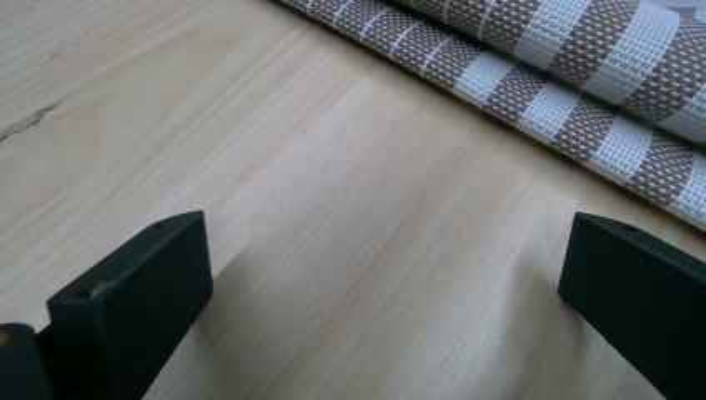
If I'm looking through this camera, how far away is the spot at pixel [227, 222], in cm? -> approx. 10.7 cm
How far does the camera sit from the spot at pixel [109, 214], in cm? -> approx. 10.8 cm
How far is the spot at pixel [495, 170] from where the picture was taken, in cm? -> approx. 11.5 cm
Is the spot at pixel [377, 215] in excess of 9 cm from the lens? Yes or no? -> yes
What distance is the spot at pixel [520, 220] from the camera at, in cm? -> approx. 10.7 cm
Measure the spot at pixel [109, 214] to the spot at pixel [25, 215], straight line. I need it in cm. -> approx. 2.5 cm
